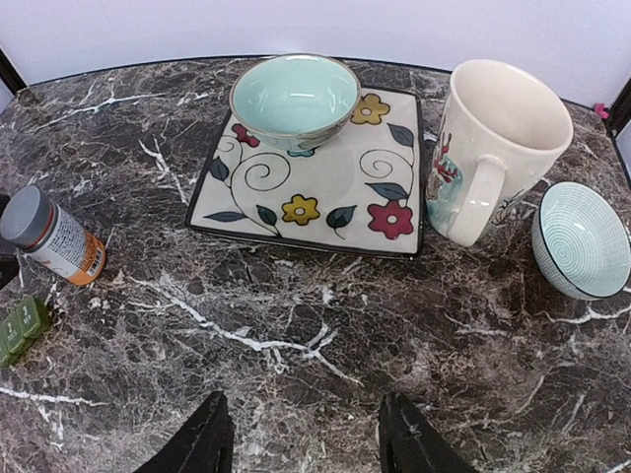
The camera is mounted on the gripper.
With the square flowered plate near (x=347, y=194) and the pale green bowl near (x=582, y=248) compared, the object at the greater distance from the fingertips is the pale green bowl.
For the cream mug to get to the square flowered plate near (x=347, y=194), it must be dragged across the image to the left.
The way the pale green bowl near (x=582, y=248) must go, vertically in the frame, to land at the cream mug is up.
